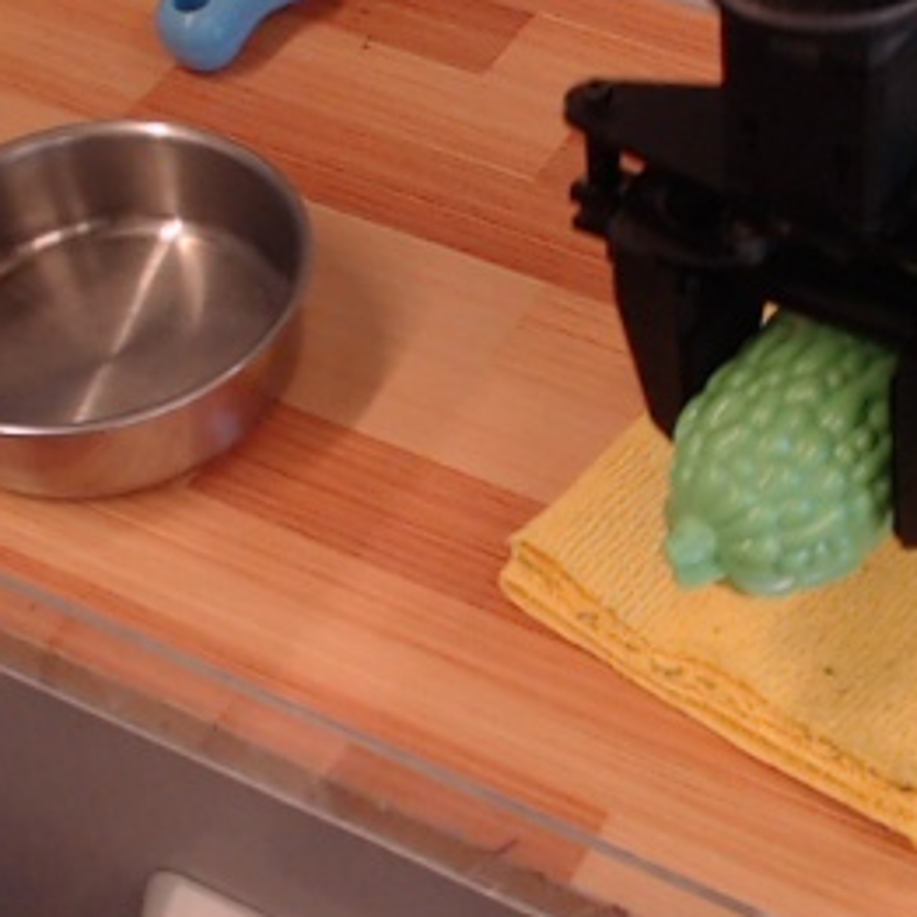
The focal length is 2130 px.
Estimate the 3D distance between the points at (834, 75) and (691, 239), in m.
0.06
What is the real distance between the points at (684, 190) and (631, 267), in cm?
1.6
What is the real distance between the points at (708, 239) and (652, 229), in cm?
1.1
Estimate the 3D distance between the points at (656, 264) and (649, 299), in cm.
0.9
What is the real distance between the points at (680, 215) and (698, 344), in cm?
2.7
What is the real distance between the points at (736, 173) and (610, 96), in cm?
3.5
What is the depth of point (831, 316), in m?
0.36
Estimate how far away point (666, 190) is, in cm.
36.7
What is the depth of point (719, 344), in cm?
39.2
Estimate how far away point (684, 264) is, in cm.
36.7
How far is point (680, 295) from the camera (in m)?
0.37
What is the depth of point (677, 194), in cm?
36.7
